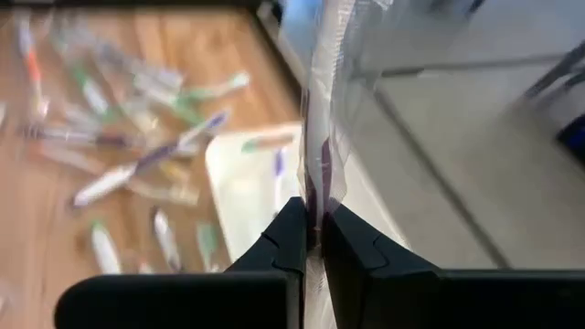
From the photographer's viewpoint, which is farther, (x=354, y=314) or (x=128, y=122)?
(x=128, y=122)

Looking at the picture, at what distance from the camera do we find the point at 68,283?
0.245 metres

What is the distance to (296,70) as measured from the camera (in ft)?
1.493

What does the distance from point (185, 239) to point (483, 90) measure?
2.478 metres

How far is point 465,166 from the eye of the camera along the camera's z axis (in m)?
1.653

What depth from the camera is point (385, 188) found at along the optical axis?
143.6cm

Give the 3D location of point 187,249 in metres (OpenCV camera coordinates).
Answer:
(-0.096, 0.083, 0.279)

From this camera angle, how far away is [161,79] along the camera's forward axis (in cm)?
37.5

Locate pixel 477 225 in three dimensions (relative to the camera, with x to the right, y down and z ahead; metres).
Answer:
(0.911, 0.308, 1.435)

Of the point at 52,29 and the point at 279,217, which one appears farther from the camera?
the point at 52,29

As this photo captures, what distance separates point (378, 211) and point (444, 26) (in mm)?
2908

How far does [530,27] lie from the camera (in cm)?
291.3

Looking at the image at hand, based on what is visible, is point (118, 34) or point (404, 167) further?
point (404, 167)

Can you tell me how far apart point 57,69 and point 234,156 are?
10.51 inches

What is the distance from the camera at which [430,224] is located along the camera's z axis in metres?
1.375

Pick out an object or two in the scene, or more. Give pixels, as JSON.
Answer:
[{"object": "wrapped toothbrush", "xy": [324, 110]}]

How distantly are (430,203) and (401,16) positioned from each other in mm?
1794

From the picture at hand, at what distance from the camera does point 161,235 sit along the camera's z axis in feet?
0.921
